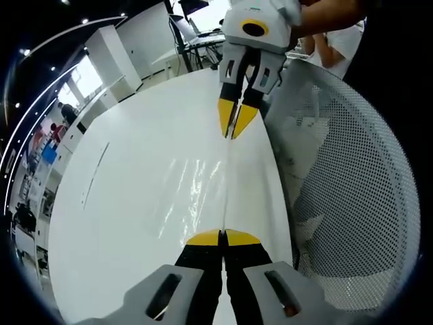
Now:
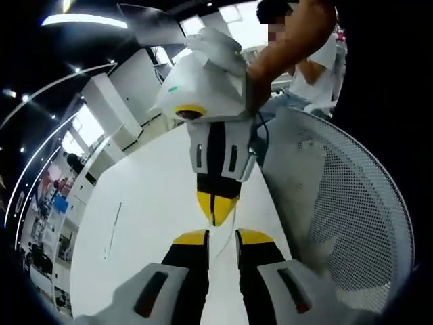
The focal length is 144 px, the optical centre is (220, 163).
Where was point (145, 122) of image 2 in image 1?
[146, 76]
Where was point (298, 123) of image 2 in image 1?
[311, 76]
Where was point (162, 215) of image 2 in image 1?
[147, 153]
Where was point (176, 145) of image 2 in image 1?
[176, 90]
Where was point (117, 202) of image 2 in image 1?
[104, 143]
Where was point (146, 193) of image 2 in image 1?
[135, 133]
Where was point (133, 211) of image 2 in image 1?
[118, 151]
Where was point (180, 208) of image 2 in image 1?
[168, 147]
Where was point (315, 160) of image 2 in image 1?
[324, 112]
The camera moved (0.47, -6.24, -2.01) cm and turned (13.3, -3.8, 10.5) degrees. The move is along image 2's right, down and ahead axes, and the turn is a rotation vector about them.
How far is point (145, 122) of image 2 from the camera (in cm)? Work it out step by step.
Same point in image 1: (146, 76)
Lens distortion: too large to triangulate
Estimated depth ≈ 436.0 cm
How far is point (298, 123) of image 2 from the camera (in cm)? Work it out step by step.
Same point in image 1: (311, 76)
Lens distortion: too large to triangulate
Estimated depth ≈ 21.7 cm
